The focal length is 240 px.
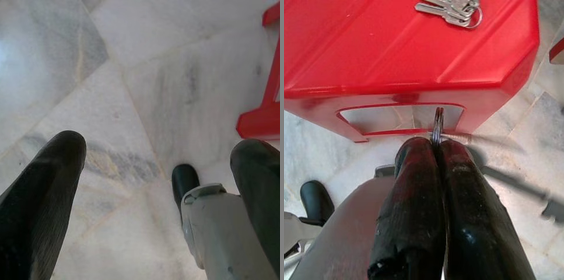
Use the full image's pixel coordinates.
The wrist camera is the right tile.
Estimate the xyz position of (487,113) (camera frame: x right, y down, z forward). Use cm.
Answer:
(8.5, -3.6, 31.5)

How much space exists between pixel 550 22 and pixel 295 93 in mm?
690

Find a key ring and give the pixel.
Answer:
(438, 124)

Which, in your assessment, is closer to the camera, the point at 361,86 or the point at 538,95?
the point at 361,86

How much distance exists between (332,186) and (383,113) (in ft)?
0.791

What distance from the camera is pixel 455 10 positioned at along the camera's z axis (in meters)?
0.190

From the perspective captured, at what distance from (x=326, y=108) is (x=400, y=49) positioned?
107mm

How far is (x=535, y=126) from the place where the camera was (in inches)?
25.25

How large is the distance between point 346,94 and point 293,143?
1.675ft

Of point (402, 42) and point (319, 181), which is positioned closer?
point (402, 42)

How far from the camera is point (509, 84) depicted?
0.668 ft

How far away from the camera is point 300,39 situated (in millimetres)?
199

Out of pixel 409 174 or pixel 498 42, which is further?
pixel 498 42

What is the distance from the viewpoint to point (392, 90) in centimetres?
19.9

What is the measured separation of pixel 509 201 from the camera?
639 millimetres

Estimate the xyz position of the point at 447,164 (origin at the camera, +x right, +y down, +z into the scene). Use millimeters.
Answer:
(7, 8, 73)

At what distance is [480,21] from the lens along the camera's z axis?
19.2 cm

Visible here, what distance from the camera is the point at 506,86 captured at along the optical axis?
0.203m
